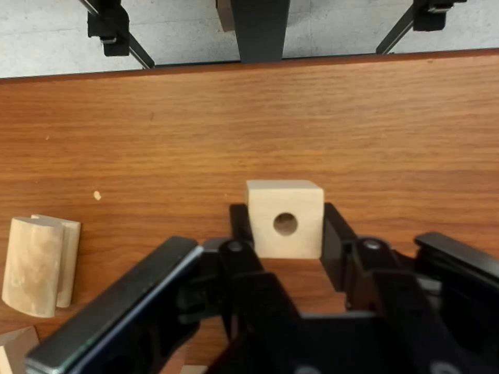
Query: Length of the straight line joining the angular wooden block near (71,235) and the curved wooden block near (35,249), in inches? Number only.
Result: 1.0
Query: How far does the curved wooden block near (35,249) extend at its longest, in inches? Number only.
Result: 2.1
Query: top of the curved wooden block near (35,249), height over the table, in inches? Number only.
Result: 1.3
